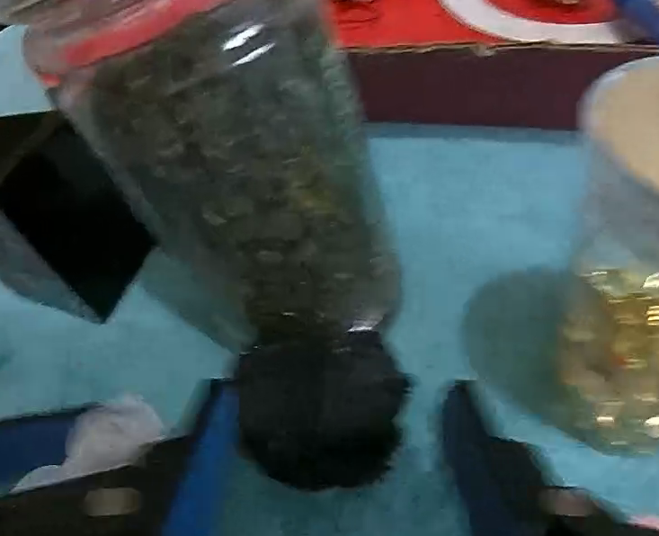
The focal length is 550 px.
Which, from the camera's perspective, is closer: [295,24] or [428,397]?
[295,24]

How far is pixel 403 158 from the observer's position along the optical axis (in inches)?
7.70

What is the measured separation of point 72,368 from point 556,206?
0.170 meters

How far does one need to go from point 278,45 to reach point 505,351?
94 mm

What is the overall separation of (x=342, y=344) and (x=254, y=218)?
33 mm

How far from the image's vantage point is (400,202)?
0.599ft

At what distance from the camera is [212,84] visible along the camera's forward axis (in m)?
0.087

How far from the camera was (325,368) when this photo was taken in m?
0.114

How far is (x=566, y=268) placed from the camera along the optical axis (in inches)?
5.81

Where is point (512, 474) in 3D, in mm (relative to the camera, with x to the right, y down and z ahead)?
(30, 34, 84)

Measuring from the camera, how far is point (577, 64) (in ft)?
0.482

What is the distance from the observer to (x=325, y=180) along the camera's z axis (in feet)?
0.364

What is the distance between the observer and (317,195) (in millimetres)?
112

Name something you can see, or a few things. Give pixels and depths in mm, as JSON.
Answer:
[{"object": "black fluffy ball", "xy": [318, 416], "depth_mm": 110}]

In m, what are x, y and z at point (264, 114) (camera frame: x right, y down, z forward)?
(-0.012, -0.027, 0.095)

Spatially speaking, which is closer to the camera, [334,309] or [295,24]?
[295,24]

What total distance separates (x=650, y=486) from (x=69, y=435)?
14.7 cm

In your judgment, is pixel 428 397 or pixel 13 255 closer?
pixel 428 397
